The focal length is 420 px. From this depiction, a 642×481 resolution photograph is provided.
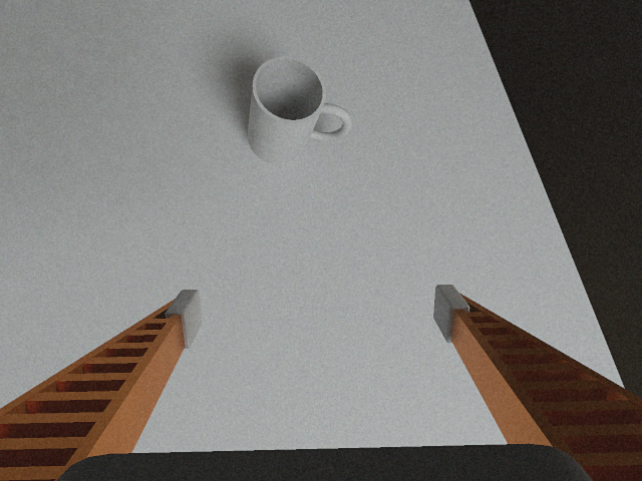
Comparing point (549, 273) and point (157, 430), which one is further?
point (549, 273)

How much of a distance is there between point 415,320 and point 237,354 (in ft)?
0.633

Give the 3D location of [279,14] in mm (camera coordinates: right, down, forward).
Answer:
(-50, -272, 509)

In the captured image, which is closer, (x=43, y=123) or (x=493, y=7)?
(x=43, y=123)

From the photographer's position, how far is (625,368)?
73.9cm

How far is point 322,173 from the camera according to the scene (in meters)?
0.476

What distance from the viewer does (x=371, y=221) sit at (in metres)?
0.476

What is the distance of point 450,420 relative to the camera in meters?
0.446

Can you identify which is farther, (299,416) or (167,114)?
(167,114)

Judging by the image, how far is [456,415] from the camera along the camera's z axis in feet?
1.472

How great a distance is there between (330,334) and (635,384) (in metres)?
0.623

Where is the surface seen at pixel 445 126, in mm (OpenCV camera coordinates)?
(155, -141, 525)

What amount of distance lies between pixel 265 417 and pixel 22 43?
453 millimetres

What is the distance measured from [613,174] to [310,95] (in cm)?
53.7

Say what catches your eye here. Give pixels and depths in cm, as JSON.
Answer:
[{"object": "mug", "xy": [290, 100], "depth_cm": 45.3}]

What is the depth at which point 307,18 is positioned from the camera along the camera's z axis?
516 mm

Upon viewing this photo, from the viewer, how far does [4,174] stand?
0.405m

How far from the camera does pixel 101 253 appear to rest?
0.409m
